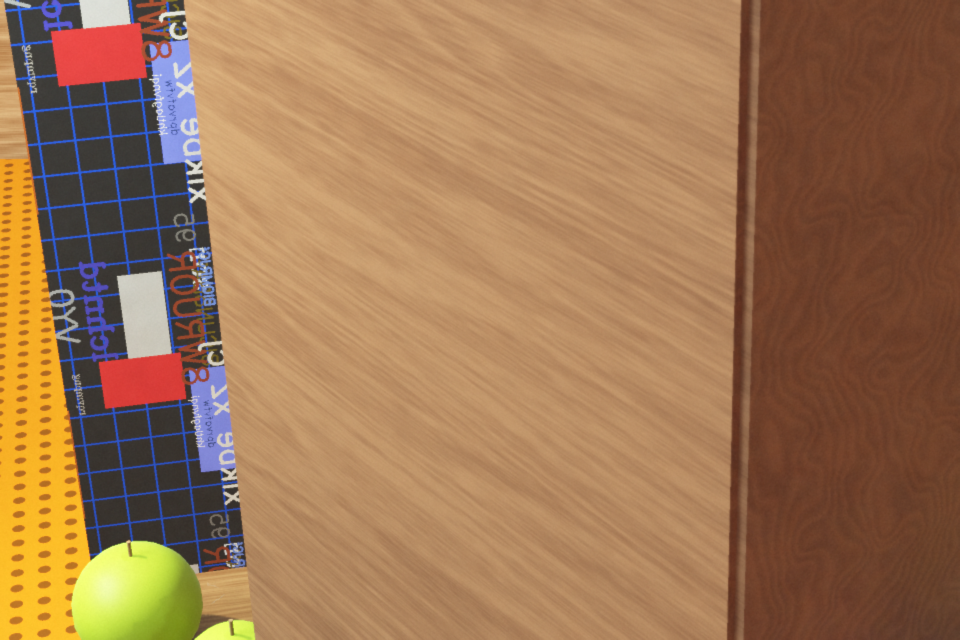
> Give me the range from the camera to pixel (x=182, y=433).
159 centimeters
> Which would the camera see as farther away: pixel (x=199, y=561) or pixel (x=941, y=342)?
pixel (x=199, y=561)
> Which is closest to the camera between pixel (x=199, y=564) and pixel (x=83, y=589)?
pixel (x=83, y=589)
> Compute the depth of pixel (x=454, y=277) in camera coordinates.
84 centimeters
> What depth would a depth sensor at the camera report for pixel (x=15, y=168)?
366 centimeters
